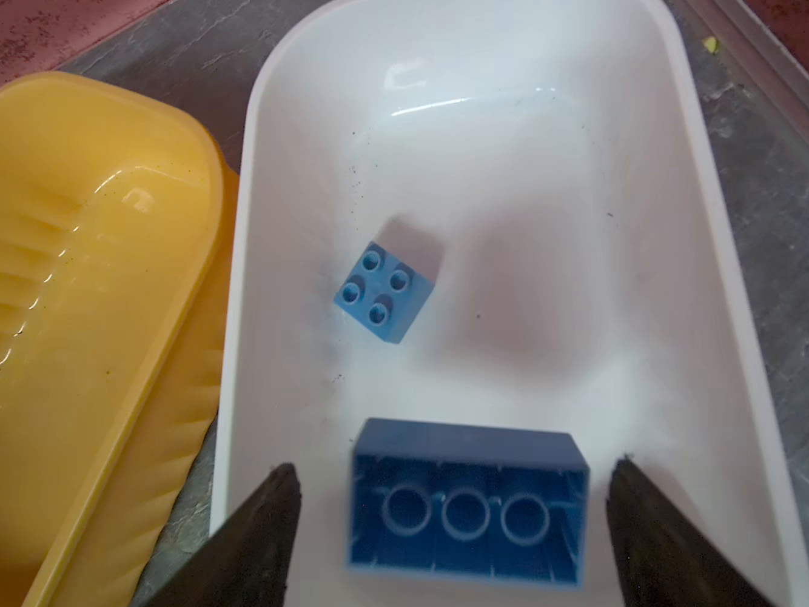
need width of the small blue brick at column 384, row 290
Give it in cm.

about 3.5cm

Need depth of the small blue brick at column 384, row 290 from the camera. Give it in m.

about 0.181m

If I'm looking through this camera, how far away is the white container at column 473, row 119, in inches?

about 8.4in

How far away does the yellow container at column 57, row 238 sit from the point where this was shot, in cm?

about 23.8cm

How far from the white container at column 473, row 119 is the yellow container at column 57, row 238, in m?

about 0.249m

